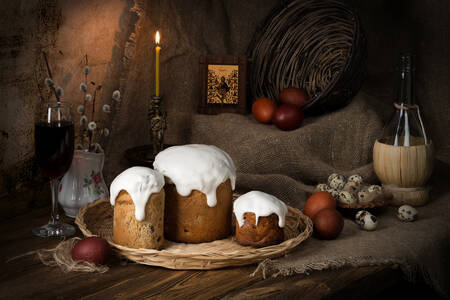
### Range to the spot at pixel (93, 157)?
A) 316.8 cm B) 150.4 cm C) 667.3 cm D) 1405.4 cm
B) 150.4 cm

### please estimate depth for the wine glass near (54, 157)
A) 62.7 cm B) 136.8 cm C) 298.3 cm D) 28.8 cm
B) 136.8 cm

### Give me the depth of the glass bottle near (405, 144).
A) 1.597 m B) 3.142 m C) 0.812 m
A) 1.597 m

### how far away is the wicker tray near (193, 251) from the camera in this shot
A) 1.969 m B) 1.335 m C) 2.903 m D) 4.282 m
B) 1.335 m

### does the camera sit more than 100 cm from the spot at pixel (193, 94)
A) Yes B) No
A) Yes

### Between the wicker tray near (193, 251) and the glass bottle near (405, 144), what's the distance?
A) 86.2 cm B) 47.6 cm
B) 47.6 cm

